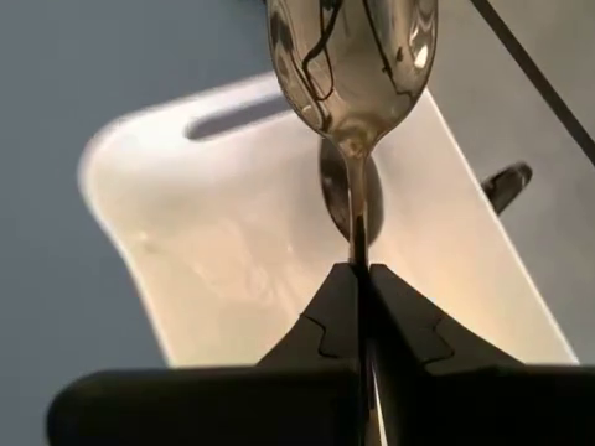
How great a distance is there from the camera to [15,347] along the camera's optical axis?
194mm

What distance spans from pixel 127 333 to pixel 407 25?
186 mm

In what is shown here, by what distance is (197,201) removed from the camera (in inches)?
8.72

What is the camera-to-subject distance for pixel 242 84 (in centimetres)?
24.9

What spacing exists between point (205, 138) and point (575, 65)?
176.8 cm

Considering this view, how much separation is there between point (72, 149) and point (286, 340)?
0.205m

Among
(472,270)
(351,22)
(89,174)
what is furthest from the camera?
(89,174)

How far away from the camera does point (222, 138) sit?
239mm

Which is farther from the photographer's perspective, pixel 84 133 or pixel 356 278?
pixel 84 133

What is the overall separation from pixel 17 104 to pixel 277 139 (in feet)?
0.462

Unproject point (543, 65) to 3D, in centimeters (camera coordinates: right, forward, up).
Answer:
(91.7, 145.3, 58.9)

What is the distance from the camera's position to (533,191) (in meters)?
1.231

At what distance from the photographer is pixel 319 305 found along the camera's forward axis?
0.080 meters

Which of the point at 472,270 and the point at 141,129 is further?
the point at 141,129

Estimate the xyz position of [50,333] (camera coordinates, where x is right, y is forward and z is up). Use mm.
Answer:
(-118, 198, -53)

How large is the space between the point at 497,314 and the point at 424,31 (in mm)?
142

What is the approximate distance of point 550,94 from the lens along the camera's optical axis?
141.9cm

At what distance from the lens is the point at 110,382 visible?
0.119 ft

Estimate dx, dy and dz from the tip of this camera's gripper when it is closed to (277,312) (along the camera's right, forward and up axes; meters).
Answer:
(-0.026, 0.103, -0.028)

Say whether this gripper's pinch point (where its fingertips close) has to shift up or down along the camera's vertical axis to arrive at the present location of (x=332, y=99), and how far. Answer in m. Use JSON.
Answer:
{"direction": "up", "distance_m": 0.049}

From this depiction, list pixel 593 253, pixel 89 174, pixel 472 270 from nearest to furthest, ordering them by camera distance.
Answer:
1. pixel 472 270
2. pixel 89 174
3. pixel 593 253

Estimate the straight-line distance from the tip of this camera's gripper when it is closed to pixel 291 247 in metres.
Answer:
0.114

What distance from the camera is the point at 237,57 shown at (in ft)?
0.838

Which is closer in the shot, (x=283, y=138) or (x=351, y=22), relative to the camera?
(x=351, y=22)

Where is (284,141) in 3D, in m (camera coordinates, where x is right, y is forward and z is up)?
(-0.007, 0.239, 0.048)

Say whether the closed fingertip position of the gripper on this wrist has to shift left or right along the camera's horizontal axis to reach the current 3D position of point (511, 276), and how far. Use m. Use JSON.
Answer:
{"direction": "right", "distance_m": 0.089}

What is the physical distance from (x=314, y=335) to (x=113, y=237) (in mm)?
176
